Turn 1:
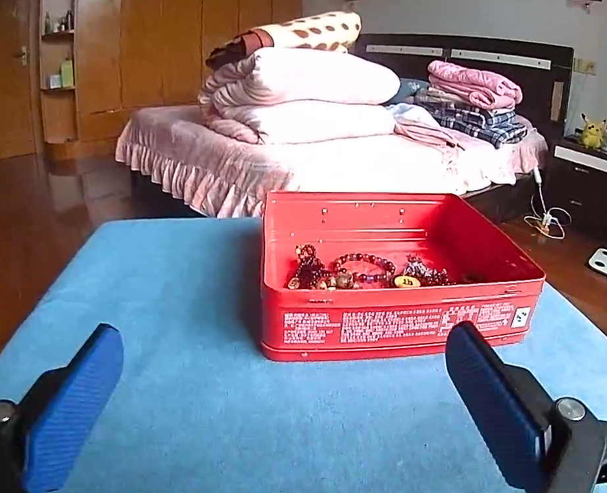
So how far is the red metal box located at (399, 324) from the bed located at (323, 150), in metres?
The distance separating the red metal box located at (399, 324) and the bed located at (323, 150) is roughly 1.04 metres.

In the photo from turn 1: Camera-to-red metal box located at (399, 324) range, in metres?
The photo places the red metal box located at (399, 324) at a depth of 0.31 metres.

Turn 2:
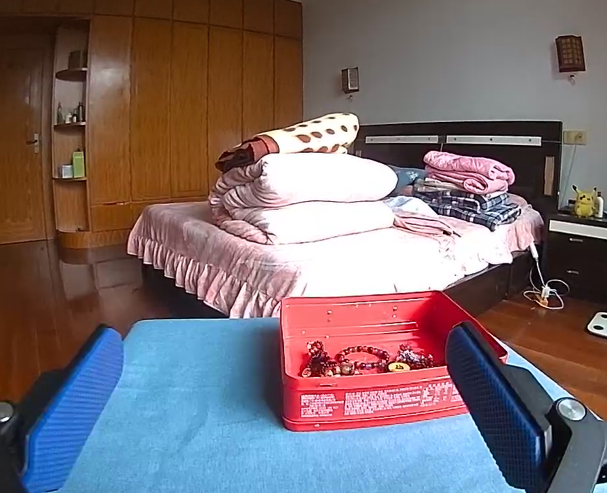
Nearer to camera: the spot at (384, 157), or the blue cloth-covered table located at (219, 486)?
Comparing how far the spot at (384, 157) and the blue cloth-covered table located at (219, 486) are from the camera, the nearer is the blue cloth-covered table located at (219, 486).

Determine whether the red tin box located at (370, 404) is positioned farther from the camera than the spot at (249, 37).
nope

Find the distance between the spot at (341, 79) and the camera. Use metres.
From the viewpoint of this photo, the spot at (341, 79) is 3.75 metres away.

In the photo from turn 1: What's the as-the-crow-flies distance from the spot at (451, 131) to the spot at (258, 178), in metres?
The direct distance between the spot at (451, 131) and the spot at (258, 178) works out to 1.05 metres.

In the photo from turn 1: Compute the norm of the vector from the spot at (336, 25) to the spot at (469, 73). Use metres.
The actual distance between the spot at (336, 25) and the spot at (469, 73) is close to 0.81 metres.

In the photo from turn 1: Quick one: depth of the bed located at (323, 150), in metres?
The distance between the camera and the bed located at (323, 150) comes out to 1.28 metres.

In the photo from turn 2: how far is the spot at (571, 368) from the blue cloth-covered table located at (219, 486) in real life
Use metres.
The straight-line distance between the blue cloth-covered table located at (219, 486) and the spot at (571, 368) is 1.55 metres.

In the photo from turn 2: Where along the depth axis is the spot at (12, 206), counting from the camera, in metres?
The spot at (12, 206) has a depth from the camera of 3.12 metres.

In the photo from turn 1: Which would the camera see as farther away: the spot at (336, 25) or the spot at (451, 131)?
Out of the spot at (336, 25) and the spot at (451, 131), the one further from the camera is the spot at (451, 131).

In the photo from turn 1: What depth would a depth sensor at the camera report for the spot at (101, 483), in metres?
The spot at (101, 483) appears at a camera distance of 0.19 metres.

